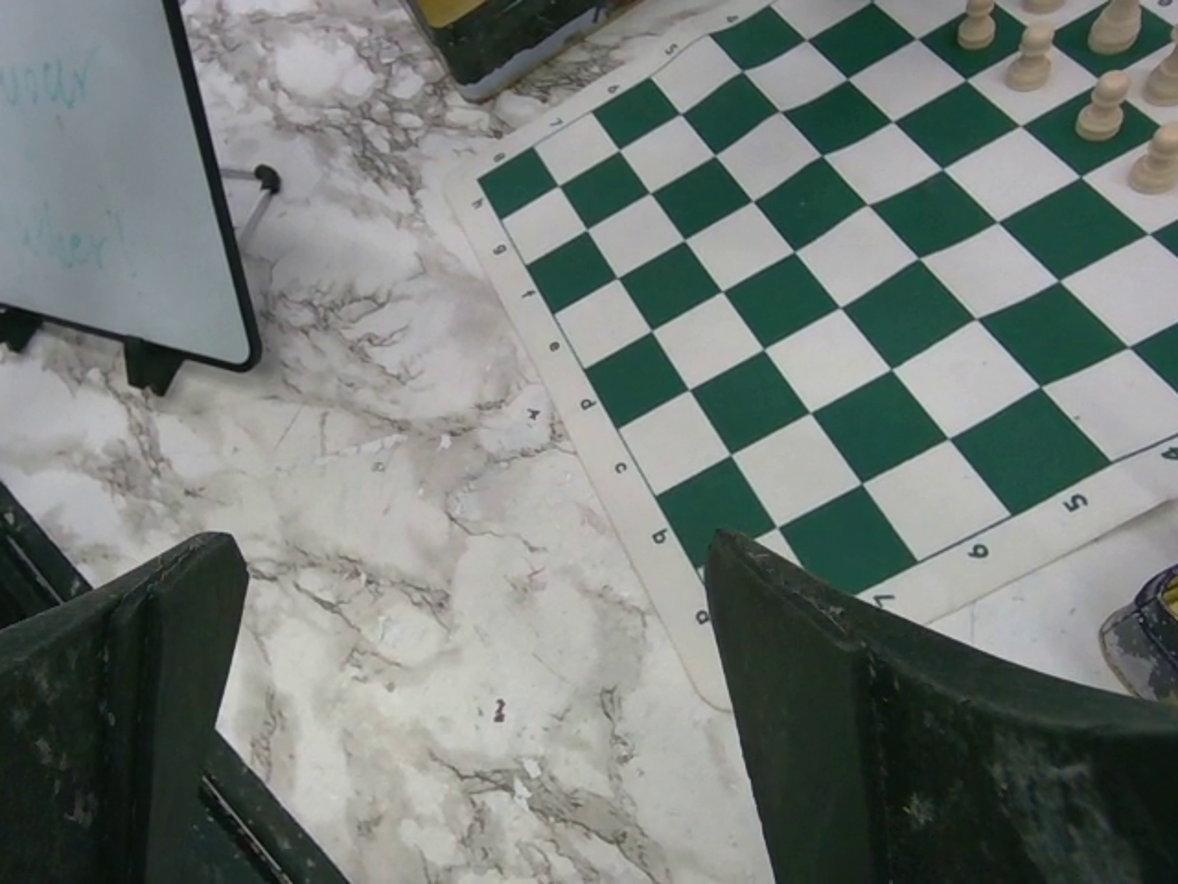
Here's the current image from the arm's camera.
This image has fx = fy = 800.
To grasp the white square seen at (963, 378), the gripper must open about 3.9 cm.
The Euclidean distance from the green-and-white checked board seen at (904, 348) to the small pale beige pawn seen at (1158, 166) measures 11.7 cm.
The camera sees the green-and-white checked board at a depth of 33.1 cm.
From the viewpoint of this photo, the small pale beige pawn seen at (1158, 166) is 31.2 cm away.
